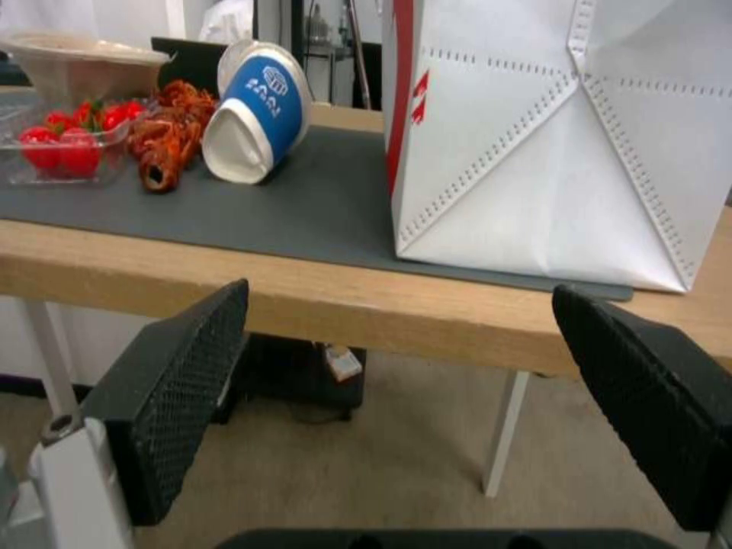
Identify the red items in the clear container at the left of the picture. Cherry tomatoes
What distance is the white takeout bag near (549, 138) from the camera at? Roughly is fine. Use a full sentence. The white takeout bag near (549, 138) has a depth from the camera of 22 cm.
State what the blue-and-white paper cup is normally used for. Holding drinks
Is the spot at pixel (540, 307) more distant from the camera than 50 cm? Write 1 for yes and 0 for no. 0
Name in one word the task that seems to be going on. Tidying
